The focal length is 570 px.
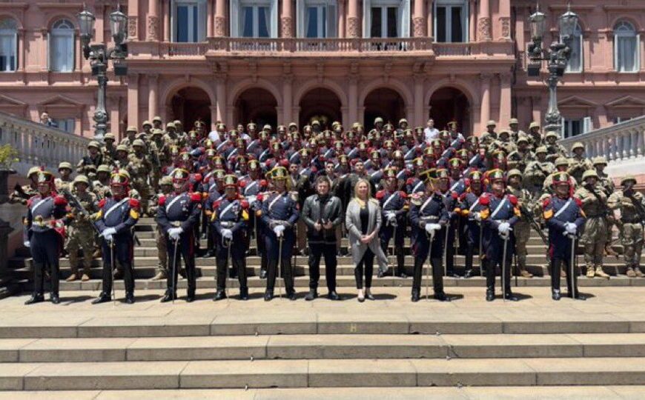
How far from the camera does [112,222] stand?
9445 mm

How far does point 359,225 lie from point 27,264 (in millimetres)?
6842

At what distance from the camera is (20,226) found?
12.1 metres

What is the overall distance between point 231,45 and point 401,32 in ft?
28.5

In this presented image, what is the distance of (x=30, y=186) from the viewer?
11.6 meters

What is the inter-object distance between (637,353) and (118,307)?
24.6ft

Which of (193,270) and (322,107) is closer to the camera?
(193,270)

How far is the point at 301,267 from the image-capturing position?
1155 cm

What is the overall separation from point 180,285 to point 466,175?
260 inches

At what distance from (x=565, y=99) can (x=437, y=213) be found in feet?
87.7

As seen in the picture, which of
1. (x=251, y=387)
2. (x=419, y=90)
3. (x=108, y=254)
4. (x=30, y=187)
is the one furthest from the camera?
(x=419, y=90)

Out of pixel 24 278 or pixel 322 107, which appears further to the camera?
pixel 322 107

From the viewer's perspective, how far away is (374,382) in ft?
21.5

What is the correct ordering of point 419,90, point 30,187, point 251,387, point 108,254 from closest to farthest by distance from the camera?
point 251,387
point 108,254
point 30,187
point 419,90

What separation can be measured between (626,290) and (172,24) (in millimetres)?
25393

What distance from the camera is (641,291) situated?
10.6 metres

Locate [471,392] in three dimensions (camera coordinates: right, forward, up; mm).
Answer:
(1685, 6383, -2178)

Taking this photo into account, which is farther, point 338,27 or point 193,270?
point 338,27

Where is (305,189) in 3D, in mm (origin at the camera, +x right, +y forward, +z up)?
(-364, 11836, 225)

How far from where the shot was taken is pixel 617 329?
7.77 meters

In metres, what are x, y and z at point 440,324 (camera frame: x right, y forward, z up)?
(1.60, 7.68, -1.70)

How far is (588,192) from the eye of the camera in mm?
11008

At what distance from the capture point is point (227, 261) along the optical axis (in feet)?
32.6
